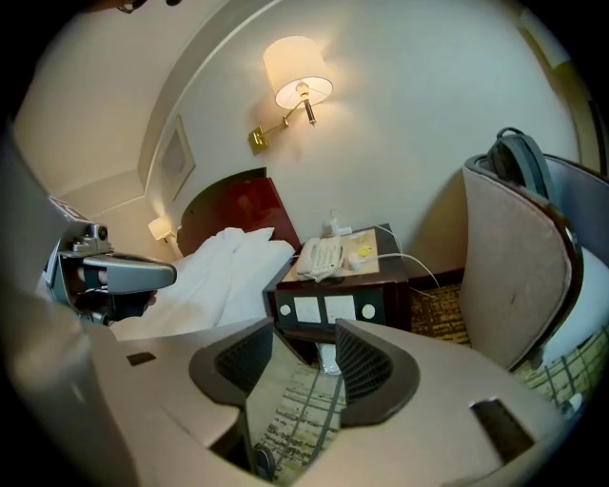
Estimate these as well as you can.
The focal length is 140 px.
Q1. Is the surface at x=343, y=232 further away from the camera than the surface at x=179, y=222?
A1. No

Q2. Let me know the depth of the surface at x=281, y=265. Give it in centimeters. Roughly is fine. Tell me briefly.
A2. About 76 cm from the camera.

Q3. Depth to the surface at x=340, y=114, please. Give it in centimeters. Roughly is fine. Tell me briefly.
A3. Its depth is about 53 cm.

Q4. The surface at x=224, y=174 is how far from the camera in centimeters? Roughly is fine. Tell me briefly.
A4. 93 cm or so.

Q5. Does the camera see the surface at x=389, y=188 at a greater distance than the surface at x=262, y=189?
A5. No

